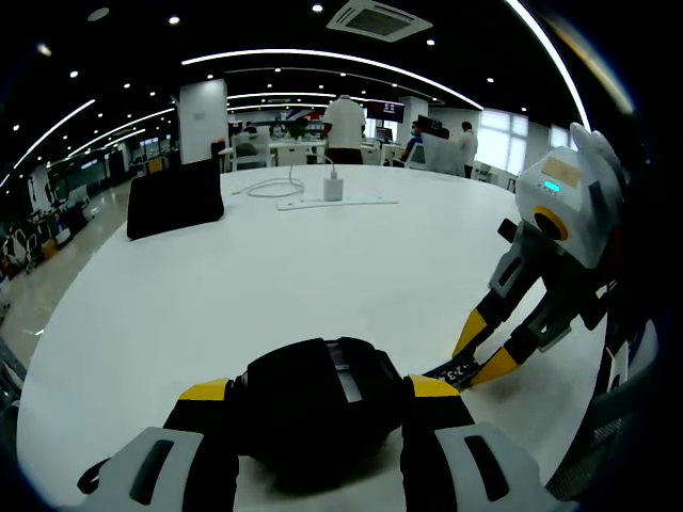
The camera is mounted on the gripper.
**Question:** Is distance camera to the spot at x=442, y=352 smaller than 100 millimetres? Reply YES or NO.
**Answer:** NO

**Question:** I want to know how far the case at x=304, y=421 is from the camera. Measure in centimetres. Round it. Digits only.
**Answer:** 6

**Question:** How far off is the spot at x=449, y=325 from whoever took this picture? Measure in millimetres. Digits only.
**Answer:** 207

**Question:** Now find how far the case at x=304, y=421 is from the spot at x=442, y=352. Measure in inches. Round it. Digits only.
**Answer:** 6

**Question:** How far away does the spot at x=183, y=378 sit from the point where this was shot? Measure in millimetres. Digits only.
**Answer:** 145

